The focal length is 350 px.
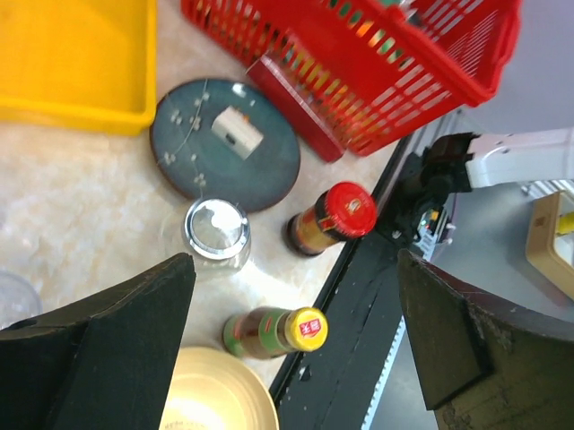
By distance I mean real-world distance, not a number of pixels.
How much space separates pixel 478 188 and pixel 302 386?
0.538m

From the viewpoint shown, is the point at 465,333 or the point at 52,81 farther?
the point at 52,81

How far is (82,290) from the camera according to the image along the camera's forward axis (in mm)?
378

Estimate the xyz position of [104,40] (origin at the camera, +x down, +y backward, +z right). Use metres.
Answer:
(-0.245, -0.484, -0.261)

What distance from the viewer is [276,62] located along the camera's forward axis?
49.3cm

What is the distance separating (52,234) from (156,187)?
0.412ft

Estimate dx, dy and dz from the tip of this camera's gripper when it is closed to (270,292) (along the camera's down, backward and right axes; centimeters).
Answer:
(8.3, -31.8, -2.9)

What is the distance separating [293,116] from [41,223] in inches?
13.82

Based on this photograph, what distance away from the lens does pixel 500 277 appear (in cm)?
65.9

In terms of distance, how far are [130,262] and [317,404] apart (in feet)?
0.951

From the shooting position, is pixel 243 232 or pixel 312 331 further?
pixel 243 232

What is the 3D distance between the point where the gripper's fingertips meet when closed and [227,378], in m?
0.311

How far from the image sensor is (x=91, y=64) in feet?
1.527

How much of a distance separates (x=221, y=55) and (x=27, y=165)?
1.056 feet

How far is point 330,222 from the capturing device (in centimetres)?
38.9

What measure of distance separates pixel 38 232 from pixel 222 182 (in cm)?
21.9

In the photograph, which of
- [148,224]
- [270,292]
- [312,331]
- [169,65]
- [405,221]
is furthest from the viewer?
[405,221]

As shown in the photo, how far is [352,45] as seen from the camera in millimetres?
437

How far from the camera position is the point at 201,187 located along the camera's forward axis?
46.0 centimetres

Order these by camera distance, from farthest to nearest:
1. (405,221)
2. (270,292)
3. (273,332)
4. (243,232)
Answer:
(405,221)
(270,292)
(243,232)
(273,332)

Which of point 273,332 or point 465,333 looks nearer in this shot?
point 465,333

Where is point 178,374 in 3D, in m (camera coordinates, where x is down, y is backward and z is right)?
(0.174, -0.382, -0.124)

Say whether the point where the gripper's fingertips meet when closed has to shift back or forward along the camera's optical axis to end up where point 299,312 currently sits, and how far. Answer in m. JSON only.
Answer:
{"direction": "forward", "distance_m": 0.124}

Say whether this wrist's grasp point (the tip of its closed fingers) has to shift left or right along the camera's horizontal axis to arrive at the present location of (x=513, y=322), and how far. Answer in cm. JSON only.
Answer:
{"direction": "right", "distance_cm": 4.7}

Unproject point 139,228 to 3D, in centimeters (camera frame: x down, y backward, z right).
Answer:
(1.6, -42.4, -18.5)

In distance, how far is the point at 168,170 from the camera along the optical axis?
437 millimetres

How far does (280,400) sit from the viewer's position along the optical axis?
16.74 inches
